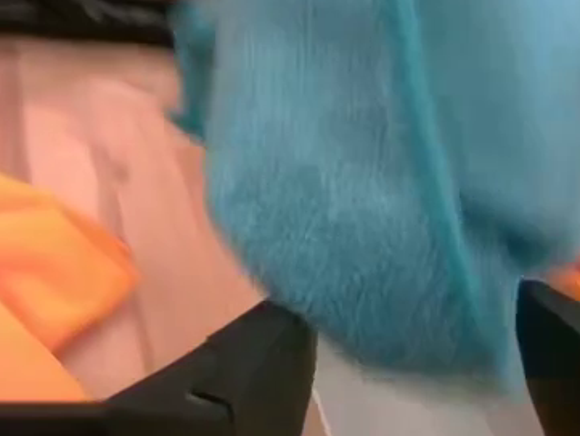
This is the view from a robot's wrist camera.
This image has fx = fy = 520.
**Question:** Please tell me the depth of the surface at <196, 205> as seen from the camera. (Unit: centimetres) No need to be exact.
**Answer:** 38

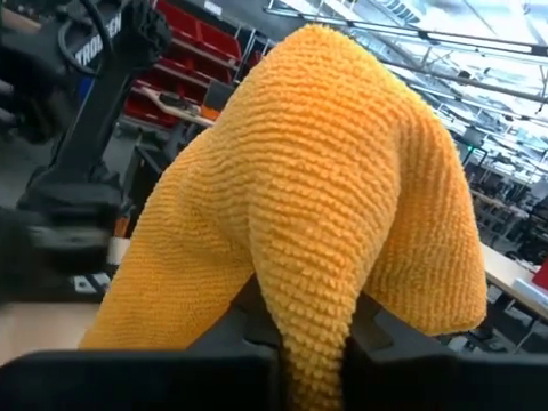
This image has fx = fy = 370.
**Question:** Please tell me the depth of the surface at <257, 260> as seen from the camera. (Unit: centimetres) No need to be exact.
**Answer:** 8

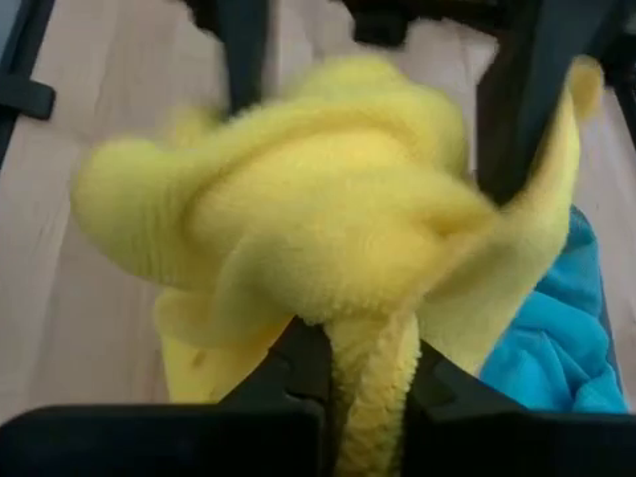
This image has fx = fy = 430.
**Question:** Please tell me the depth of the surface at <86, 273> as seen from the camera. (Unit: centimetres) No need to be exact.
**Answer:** 27

